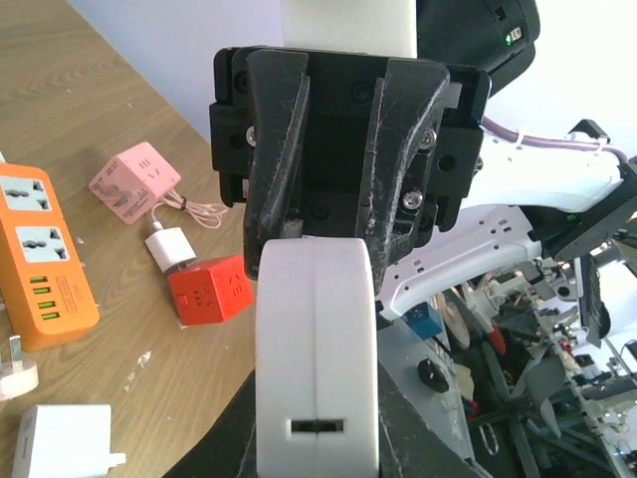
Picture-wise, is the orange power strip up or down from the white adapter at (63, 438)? Up.
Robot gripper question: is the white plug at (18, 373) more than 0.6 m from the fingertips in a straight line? No.
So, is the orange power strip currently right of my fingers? No.
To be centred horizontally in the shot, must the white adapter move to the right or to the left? Right.
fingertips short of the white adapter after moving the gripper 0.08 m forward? Yes.
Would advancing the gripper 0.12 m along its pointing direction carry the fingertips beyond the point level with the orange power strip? No.
